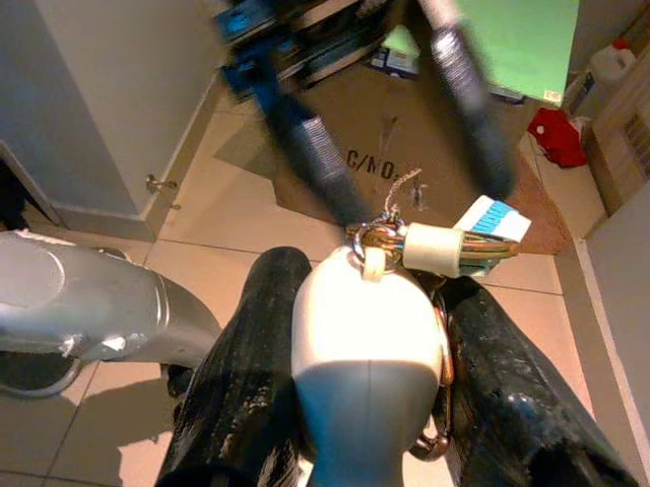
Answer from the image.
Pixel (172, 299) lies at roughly 39.3cm from the camera.
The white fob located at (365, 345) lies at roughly 6.3cm from the camera.
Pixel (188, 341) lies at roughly 41.5cm from the camera.
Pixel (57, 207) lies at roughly 95.8cm from the camera.
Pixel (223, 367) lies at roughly 6.3cm from the camera.
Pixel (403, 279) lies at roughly 7.2cm from the camera.
